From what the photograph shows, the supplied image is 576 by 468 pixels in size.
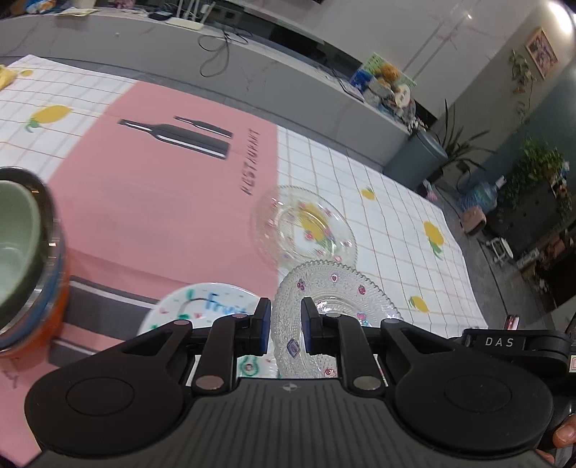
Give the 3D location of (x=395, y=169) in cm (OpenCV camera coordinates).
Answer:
(66.4, -43.6, 152.3)

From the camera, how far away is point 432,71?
131.1 cm

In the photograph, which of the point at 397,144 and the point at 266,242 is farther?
the point at 397,144

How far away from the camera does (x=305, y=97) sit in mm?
1302

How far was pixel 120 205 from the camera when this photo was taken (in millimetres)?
243

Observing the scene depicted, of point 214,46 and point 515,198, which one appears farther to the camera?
point 515,198

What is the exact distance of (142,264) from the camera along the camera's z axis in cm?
22.5

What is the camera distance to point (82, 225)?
21.0cm

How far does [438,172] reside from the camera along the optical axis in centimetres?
168.9

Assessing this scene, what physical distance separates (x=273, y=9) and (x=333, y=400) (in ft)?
5.449

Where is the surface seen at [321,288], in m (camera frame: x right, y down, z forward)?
(0.024, 0.035, 0.190)

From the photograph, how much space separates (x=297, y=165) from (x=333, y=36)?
132.7 centimetres

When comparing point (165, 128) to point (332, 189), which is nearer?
point (165, 128)

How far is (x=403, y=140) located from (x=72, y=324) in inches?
69.40

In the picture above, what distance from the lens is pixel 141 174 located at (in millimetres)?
277

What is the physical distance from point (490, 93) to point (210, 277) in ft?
7.347

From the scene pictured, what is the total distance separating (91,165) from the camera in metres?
0.248
